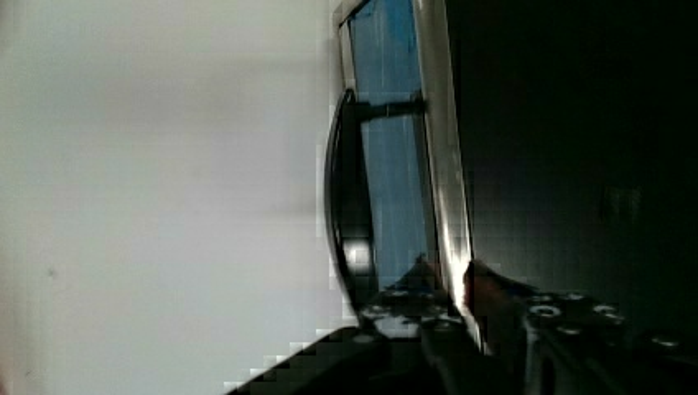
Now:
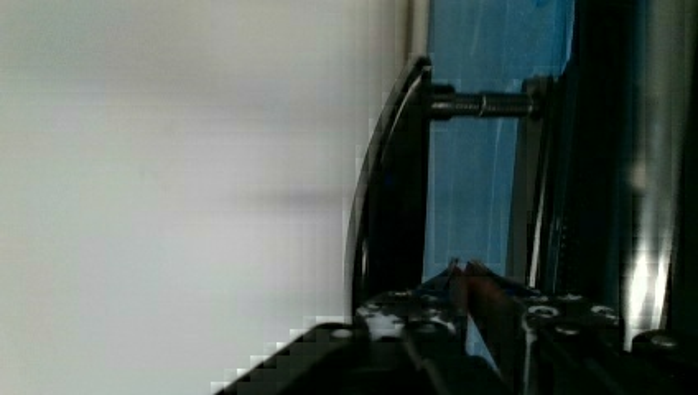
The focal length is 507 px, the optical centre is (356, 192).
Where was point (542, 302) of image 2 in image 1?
on the gripper
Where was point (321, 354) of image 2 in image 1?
on the gripper
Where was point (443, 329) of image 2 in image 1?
on the gripper
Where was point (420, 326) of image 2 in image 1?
on the gripper
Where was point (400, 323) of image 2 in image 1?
on the gripper
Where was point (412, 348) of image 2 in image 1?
on the gripper
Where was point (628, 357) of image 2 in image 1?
on the gripper
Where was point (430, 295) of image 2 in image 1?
on the gripper
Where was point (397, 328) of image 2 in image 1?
on the gripper
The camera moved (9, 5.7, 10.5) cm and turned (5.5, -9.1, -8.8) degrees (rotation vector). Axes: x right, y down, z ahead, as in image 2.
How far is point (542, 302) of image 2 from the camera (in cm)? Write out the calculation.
Same point in image 1: it moves with the camera, so can't triangulate
Depth ≈ 13.4 cm
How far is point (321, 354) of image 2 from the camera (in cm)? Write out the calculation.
Same point in image 1: it moves with the camera, so can't triangulate
Depth ≈ 9.9 cm
